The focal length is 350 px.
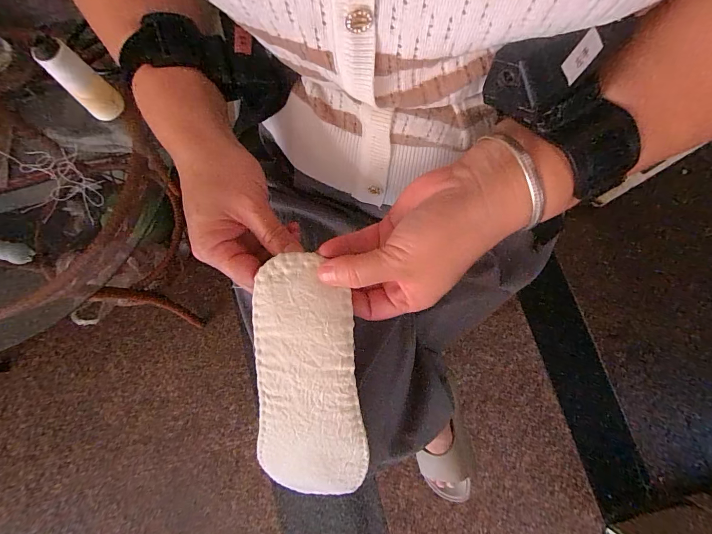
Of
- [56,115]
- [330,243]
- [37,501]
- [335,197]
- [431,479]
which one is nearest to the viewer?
[330,243]

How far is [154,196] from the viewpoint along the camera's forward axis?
88.1cm

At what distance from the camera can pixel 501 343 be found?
0.916m

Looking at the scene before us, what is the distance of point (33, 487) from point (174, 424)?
1.173ft

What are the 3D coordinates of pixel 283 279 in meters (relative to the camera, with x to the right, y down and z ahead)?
(-0.046, 0.008, 0.224)

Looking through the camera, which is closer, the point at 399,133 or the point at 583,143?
the point at 583,143

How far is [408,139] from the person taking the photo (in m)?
0.242

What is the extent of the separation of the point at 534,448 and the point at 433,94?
3.041 ft

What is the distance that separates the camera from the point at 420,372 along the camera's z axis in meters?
0.352

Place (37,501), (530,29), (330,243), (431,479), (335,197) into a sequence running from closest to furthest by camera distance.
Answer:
(530,29), (330,243), (335,197), (431,479), (37,501)

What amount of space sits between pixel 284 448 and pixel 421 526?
2.477 feet

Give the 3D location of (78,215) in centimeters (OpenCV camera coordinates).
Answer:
(-60.6, -11.4, 76.9)

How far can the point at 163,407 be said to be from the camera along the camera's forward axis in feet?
2.970

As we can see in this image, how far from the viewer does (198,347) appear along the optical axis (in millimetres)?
937

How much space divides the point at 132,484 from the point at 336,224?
0.938 meters

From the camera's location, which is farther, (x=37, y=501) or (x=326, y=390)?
(x=37, y=501)

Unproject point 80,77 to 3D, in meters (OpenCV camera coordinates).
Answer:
(-0.325, -0.224, 0.414)

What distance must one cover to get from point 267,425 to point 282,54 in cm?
24.5

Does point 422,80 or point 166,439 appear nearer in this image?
point 422,80

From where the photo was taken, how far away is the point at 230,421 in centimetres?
88.1

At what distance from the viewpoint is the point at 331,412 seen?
0.243 metres

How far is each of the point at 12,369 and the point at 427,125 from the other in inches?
48.04

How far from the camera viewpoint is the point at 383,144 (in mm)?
249
